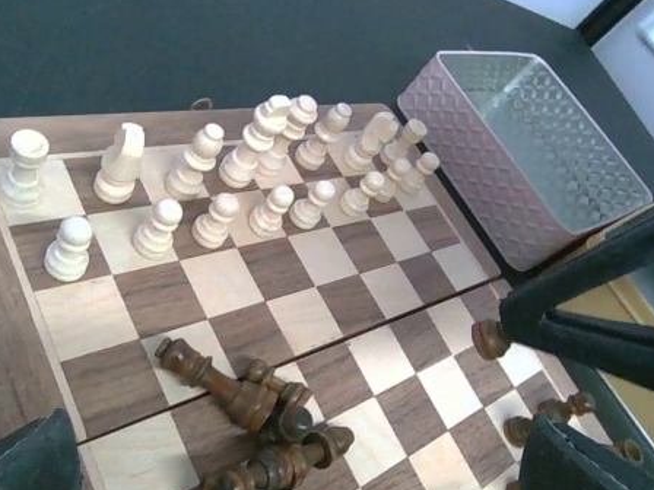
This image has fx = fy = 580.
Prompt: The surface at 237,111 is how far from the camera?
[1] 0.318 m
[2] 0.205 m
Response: [1] 0.318 m

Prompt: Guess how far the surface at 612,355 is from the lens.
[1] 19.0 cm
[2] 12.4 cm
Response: [1] 19.0 cm

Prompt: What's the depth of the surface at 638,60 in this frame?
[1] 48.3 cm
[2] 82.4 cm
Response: [2] 82.4 cm

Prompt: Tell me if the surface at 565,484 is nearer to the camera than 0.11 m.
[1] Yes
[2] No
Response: [1] Yes

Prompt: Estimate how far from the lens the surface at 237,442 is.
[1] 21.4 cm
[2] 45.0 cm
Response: [1] 21.4 cm

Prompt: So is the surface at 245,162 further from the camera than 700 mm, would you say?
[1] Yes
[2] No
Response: [2] No

